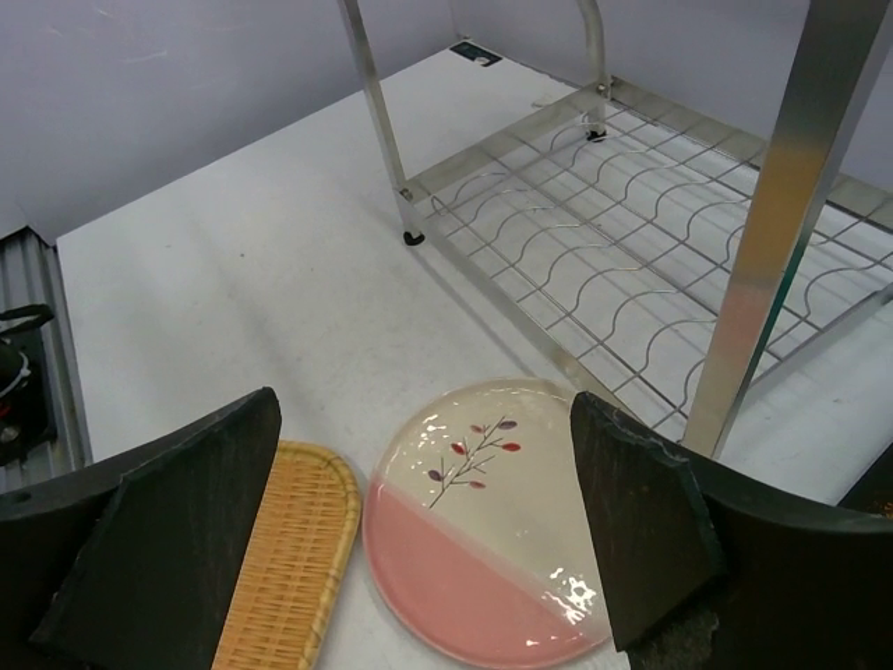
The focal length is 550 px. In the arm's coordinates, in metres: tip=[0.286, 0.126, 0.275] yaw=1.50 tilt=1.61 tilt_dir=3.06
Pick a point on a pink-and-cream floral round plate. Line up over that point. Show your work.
Pink-and-cream floral round plate: at (476, 531)
Going straight down, the gripper lands at: (506, 637)
Error right in the picture: about -0.016 m
Error up in the picture: about 0.068 m
Picture right, in the arm's axes = (cos(yaw), sin(yaw)) = (cos(1.50), sin(1.50)) = (0.071, 0.997)
Picture up, in the arm's axes = (-sin(yaw), cos(yaw)) = (-0.997, 0.071)
Move = error right * picture right + error up * picture up = -0.016 * (0.071, 0.997) + 0.068 * (-0.997, 0.071) = (-0.069, -0.011) m
Goal = tip + move = (0.286, 0.126) + (-0.069, -0.011) = (0.217, 0.115) m
Length of the move = sqrt((-0.069)^2 + (-0.011)^2) = 0.070 m
Lined up before the move (within 0.02 m)? 0.070 >= 0.02, so no
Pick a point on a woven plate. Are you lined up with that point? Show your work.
Woven plate: at (309, 517)
Going straight down, the gripper lands at: (506, 637)
Error right in the picture: about -0.140 m
Error up in the picture: about 0.085 m
Picture right, in the arm's axes = (cos(yaw), sin(yaw)) = (cos(1.50), sin(1.50)) = (0.071, 0.997)
Picture up, in the arm's axes = (-sin(yaw), cos(yaw)) = (-0.997, 0.071)
Move = error right * picture right + error up * picture up = -0.140 * (0.071, 0.997) + 0.085 * (-0.997, 0.071) = (-0.095, -0.134) m
Goal = tip + move = (0.286, 0.126) + (-0.095, -0.134) = (0.191, -0.008) m
Length of the move = sqrt((-0.095)^2 + (-0.134)^2) = 0.164 m
Lined up (within 0.02 m)? 0.164 >= 0.02, so no
